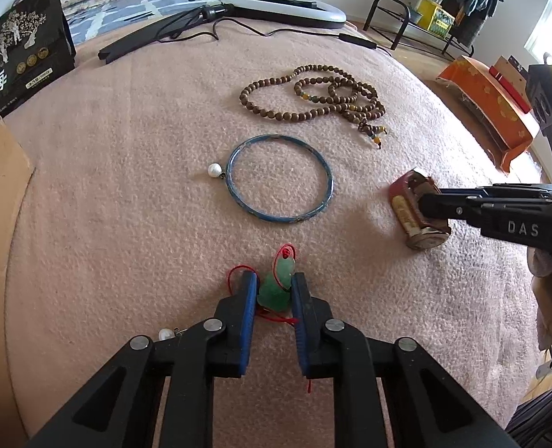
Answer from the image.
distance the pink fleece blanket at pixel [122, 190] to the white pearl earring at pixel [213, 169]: 0.06 meters
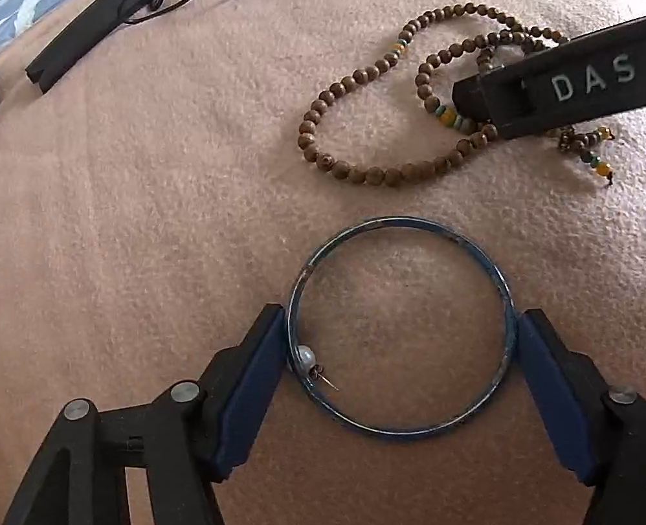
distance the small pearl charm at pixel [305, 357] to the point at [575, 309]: 0.09 meters
